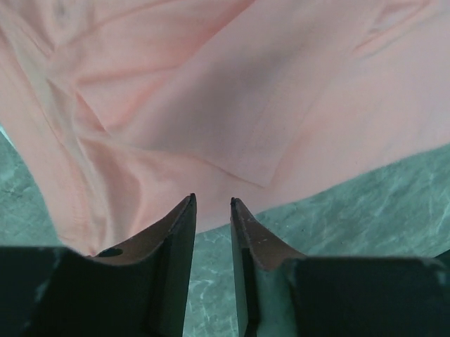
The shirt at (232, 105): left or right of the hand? I'd say right.
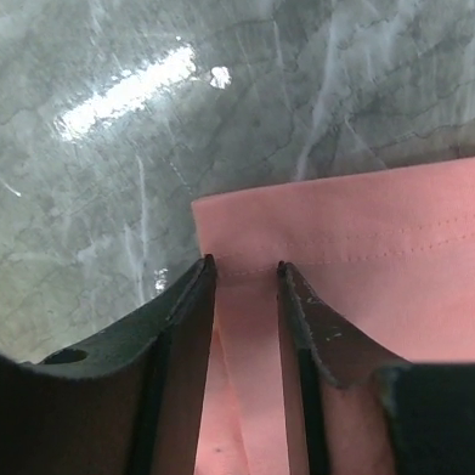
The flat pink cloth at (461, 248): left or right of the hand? I'd say right.
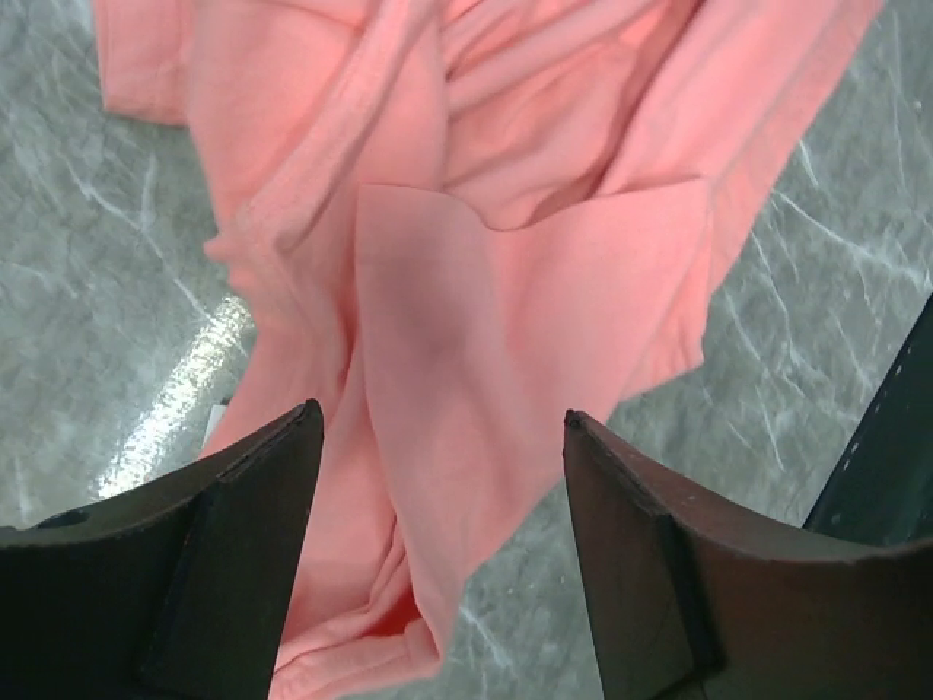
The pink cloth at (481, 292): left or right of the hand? I'd say right.
